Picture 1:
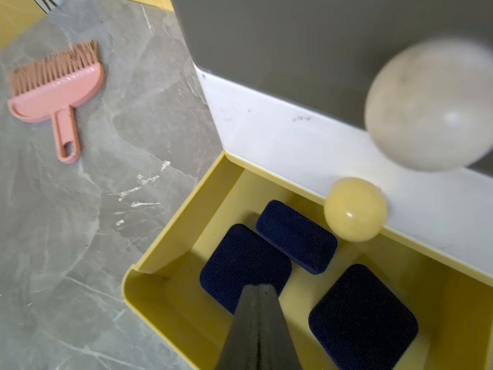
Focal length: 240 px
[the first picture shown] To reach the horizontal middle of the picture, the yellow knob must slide left.
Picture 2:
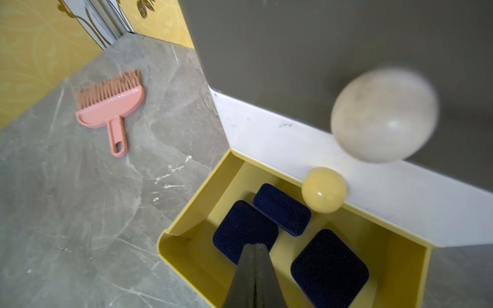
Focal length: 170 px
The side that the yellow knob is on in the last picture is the right.
